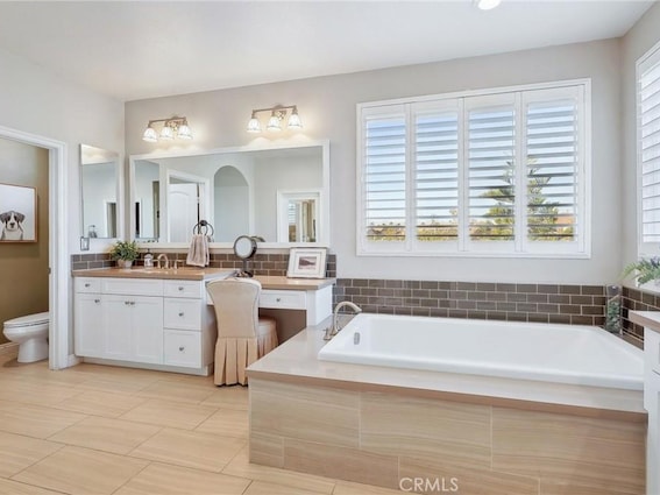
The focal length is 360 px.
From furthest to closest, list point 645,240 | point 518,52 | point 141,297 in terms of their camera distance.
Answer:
1. point 141,297
2. point 518,52
3. point 645,240

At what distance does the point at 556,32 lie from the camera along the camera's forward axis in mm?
2487

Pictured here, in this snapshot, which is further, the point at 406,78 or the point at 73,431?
the point at 406,78

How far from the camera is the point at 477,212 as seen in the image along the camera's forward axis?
9.32ft

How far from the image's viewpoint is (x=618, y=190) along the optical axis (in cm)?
254

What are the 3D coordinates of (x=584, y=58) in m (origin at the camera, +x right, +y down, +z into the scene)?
(1.91, -1.41, 2.60)

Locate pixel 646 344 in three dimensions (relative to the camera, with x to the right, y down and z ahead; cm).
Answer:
(131, 40, 143)

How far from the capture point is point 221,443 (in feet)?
6.95

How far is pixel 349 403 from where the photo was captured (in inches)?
68.9

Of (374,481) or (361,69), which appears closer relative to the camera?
(374,481)

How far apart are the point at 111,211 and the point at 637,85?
4.62 m

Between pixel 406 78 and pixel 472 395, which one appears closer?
pixel 472 395

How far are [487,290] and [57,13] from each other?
3.58 meters

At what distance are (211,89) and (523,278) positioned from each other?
3354 millimetres

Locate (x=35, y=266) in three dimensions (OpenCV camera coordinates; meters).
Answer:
(-3.38, 0.22, 4.28)

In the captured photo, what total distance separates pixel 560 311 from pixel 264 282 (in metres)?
2.34

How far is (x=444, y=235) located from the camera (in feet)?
9.65

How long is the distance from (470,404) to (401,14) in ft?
7.73

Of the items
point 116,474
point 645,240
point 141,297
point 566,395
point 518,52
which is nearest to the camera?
point 566,395

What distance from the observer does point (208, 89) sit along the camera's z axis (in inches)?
142

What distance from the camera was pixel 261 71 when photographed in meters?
3.19

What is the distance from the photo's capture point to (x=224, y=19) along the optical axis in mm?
2421

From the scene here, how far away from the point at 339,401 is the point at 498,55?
2.82 meters
